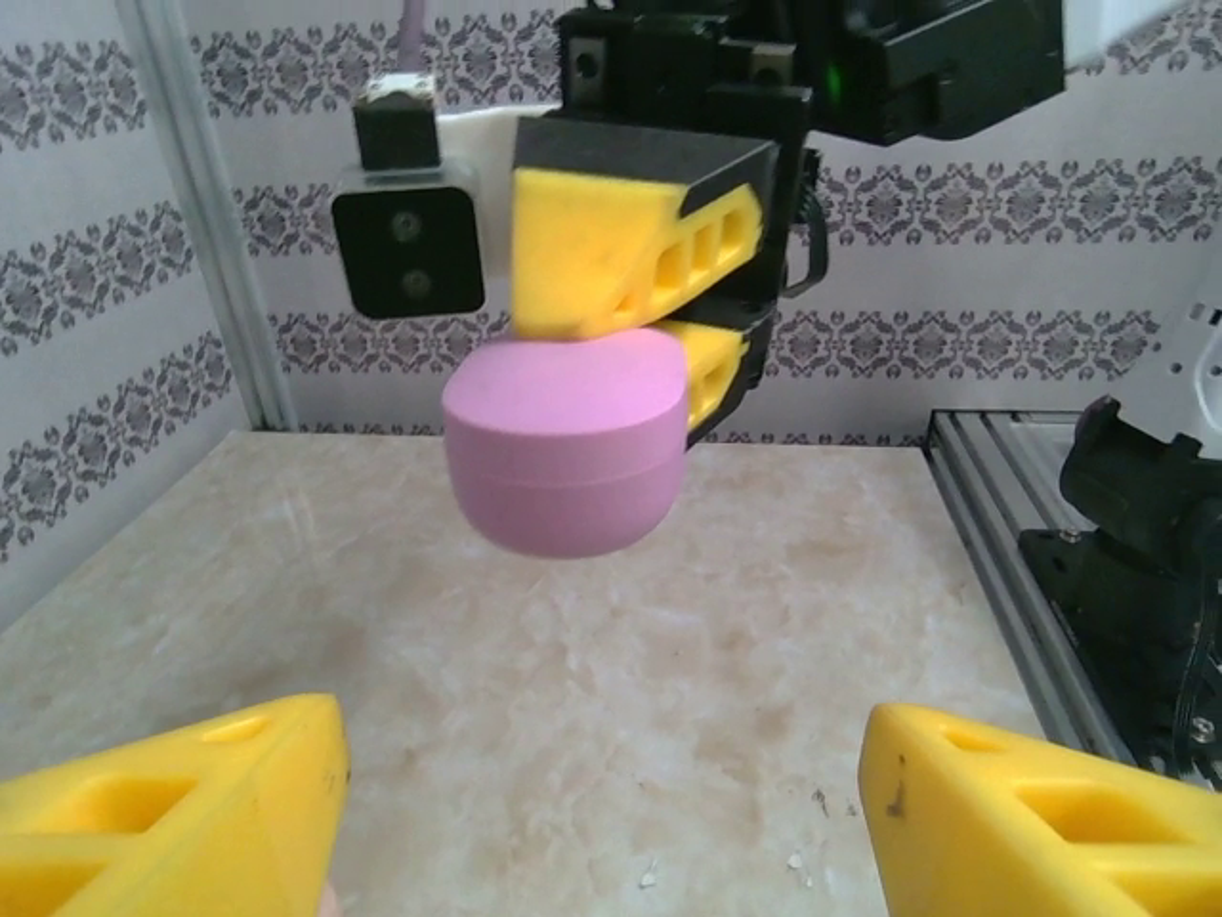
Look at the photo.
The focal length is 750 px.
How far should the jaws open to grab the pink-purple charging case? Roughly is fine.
4 cm.
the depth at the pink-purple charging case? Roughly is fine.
11 cm.
